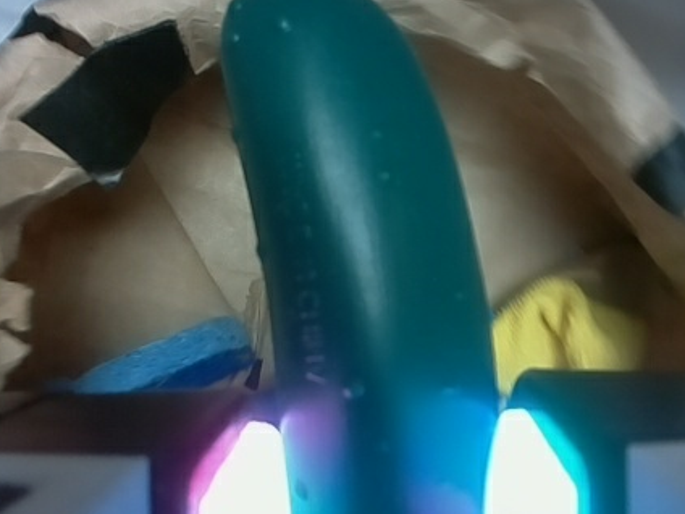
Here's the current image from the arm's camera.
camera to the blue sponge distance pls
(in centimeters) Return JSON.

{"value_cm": 23.0}

